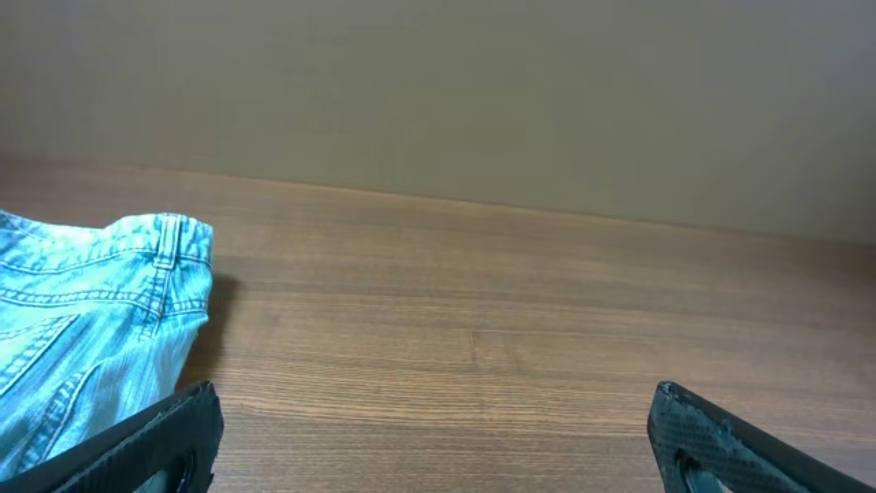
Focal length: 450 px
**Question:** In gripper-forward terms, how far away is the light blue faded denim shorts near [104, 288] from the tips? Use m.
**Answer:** 0.184 m

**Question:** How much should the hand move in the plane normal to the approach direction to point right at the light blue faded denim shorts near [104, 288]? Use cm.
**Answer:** left by 22.6 cm and down by 8.4 cm

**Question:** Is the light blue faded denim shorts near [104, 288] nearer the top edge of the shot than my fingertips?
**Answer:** yes

